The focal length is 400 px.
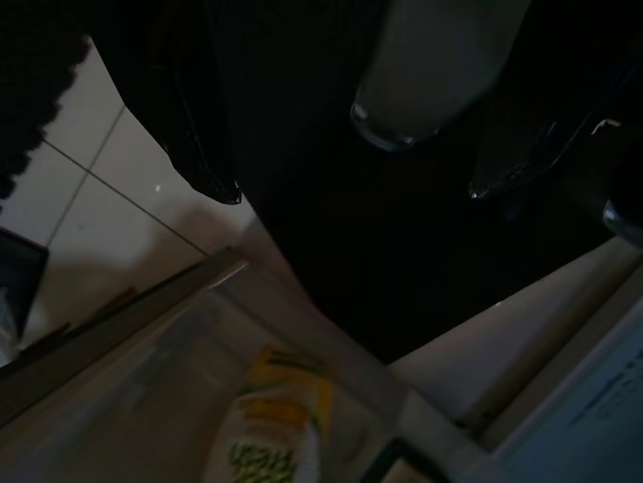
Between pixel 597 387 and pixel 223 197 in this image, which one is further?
pixel 597 387

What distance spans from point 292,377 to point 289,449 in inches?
2.64

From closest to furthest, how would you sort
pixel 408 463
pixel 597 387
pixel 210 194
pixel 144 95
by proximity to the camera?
pixel 144 95 → pixel 210 194 → pixel 408 463 → pixel 597 387

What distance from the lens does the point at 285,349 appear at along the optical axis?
336 millimetres

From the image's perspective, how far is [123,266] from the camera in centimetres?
74.4

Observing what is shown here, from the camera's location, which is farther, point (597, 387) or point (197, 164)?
point (597, 387)

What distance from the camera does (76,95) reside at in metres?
0.70

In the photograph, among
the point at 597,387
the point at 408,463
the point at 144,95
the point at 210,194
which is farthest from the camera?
the point at 597,387

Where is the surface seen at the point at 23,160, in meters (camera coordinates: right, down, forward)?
(-0.528, -0.162, 0.714)

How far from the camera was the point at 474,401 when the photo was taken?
731 millimetres

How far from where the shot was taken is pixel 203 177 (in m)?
0.09

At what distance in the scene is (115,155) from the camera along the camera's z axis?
0.71m

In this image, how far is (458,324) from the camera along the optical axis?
0.71 meters

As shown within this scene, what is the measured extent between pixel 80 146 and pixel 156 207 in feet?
0.56

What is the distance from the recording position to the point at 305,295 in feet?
2.38

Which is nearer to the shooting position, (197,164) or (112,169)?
(197,164)

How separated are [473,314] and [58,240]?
763mm

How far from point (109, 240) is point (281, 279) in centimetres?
32.6

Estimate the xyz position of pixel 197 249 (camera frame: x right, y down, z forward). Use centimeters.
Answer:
(-22.1, -0.4, 72.6)

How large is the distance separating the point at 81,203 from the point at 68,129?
13.2 centimetres

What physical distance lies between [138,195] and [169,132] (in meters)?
0.71

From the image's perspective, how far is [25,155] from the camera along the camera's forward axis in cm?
71.3

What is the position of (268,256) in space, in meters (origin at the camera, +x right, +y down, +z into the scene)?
(-0.092, 0.009, 0.718)
